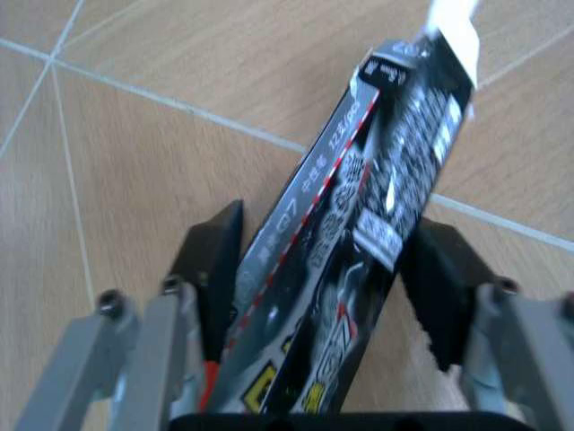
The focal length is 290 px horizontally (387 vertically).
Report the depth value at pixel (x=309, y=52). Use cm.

15.7 cm

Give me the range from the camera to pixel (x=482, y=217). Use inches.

5.0 in

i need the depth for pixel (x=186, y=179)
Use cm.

14.6 cm

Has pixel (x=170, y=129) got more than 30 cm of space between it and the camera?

No

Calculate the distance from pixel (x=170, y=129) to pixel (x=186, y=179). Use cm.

2.5 cm

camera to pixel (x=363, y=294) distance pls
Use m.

0.103 m

